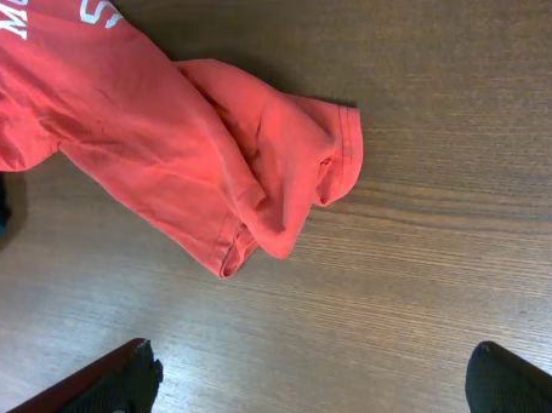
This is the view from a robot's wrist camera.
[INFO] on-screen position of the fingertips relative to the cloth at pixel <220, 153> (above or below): below
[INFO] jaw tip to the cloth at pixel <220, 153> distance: 0.243 metres
